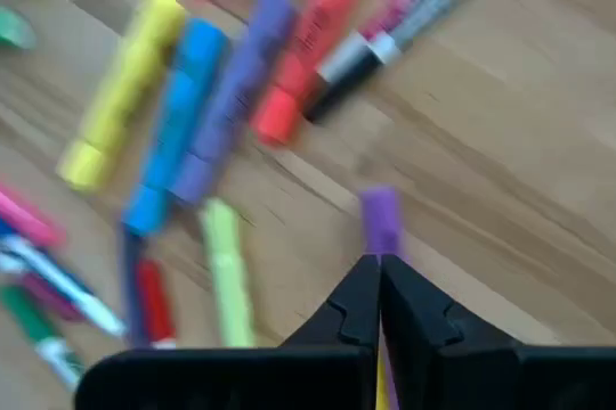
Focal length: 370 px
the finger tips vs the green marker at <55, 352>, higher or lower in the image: Higher.
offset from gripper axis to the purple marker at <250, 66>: 2 inches to the left, 2 inches up.
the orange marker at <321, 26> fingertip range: 5 inches.
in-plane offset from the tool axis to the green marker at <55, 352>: 7 inches to the left, 4 inches down.
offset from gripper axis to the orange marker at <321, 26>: 1 inch to the left, 3 inches up.
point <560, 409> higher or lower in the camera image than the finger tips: Lower.
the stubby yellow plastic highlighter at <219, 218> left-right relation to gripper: Left.
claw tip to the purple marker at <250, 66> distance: 5 inches.
